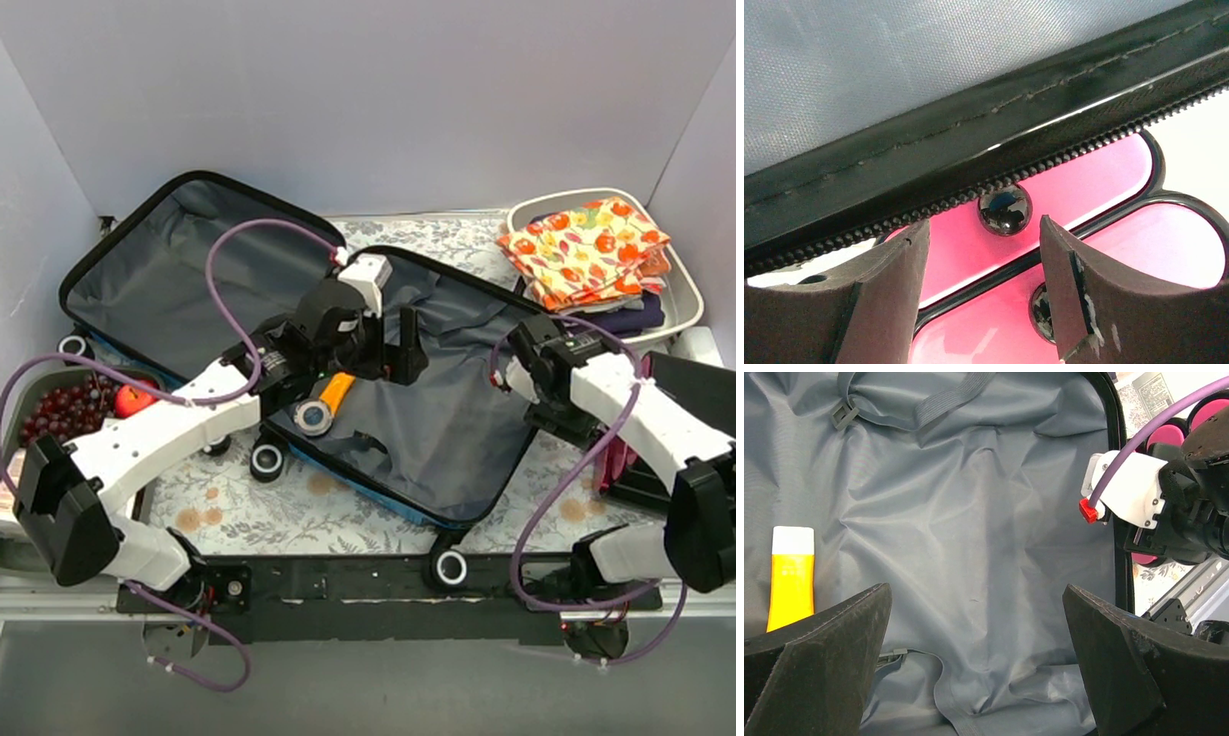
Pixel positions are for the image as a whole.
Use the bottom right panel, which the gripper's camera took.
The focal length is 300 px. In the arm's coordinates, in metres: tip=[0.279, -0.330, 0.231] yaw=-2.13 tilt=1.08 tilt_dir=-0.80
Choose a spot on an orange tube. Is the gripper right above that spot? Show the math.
Orange tube: pixel (791, 577)
Spot straight below the gripper: (908, 597)
Error right in the image ≈ -0.111 m
Error up in the image ≈ 0.017 m
Image right, in the arm's axes = (cos(yaw), sin(yaw)) = (cos(-2.13), sin(-2.13)) = (-0.531, -0.848)
Image up, in the arm's axes = (-sin(yaw), cos(yaw)) = (0.848, -0.531)
Move = error right × image right + error up × image up = -0.111 × (-0.531, -0.848) + 0.017 × (0.848, -0.531) = (0.073, 0.085) m
New position = tip + move = (0.279, -0.330) + (0.073, 0.085) = (0.352, -0.245) m
Length of the move = √(0.073² + 0.085²) = 0.112 m
Lined up (within 0.02 m)? 0.112 ≥ 0.02, so no
